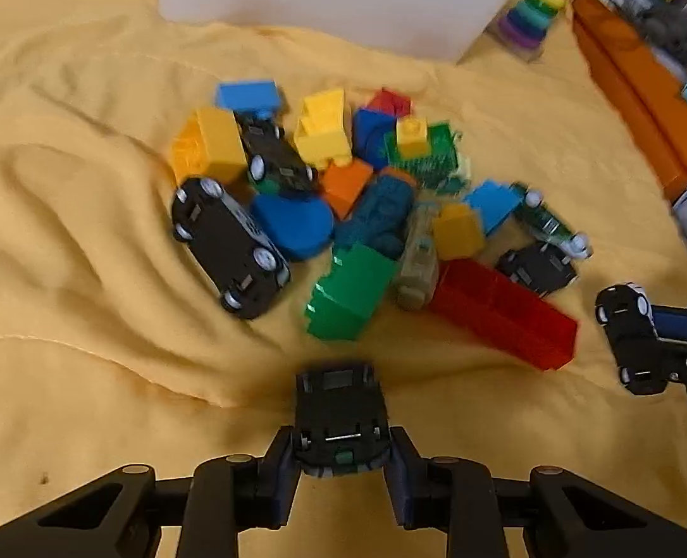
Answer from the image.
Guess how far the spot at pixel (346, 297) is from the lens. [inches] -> 6.8in
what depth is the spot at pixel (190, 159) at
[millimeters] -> 197mm
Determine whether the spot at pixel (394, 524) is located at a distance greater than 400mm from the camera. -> no
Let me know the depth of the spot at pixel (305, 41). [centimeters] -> 29.0cm
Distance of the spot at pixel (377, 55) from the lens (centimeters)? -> 30.2cm
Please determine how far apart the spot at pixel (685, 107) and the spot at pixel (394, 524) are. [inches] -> 18.2in
